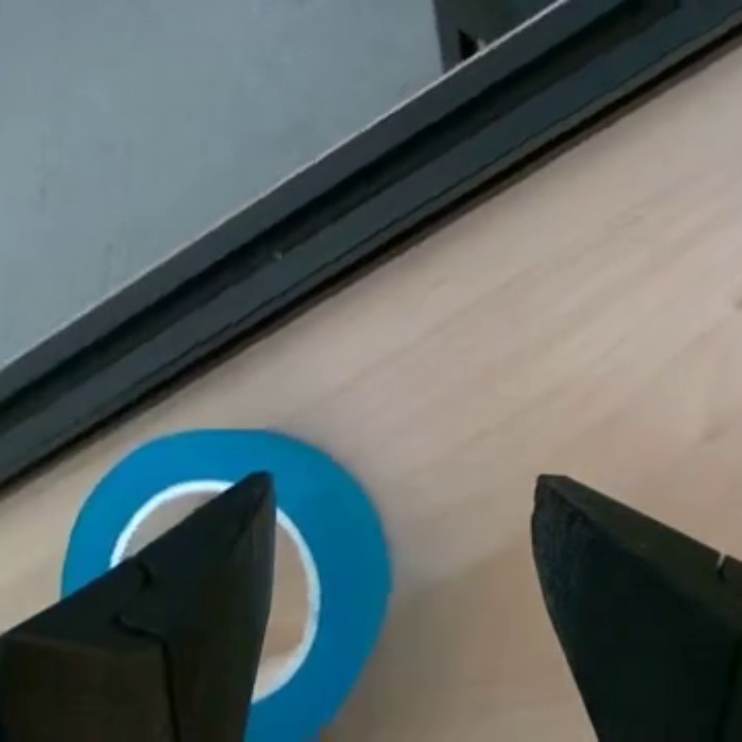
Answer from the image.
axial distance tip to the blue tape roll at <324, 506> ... 2 cm
